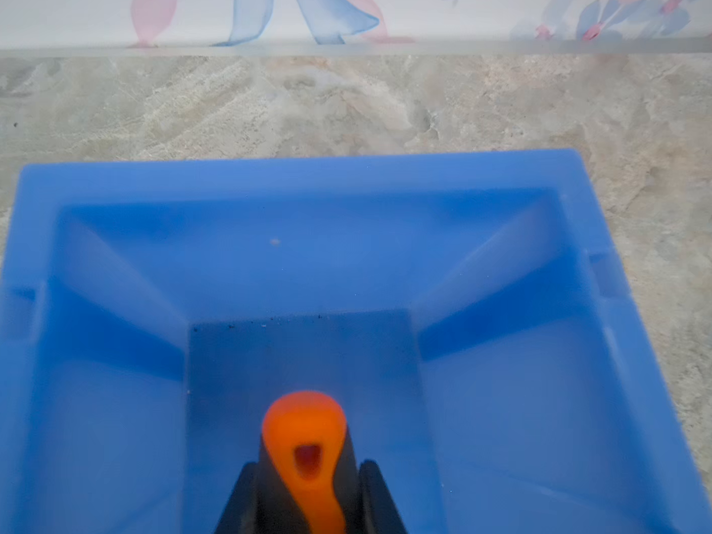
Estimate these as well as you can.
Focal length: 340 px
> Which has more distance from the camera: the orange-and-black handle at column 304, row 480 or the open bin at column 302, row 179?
The open bin.
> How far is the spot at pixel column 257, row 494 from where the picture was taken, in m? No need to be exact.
0.07m.
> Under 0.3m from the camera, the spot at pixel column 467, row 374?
Yes.
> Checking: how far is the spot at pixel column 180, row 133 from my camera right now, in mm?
215mm.
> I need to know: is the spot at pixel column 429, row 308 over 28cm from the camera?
No.
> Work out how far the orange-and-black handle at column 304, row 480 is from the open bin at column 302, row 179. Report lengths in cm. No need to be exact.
7cm.
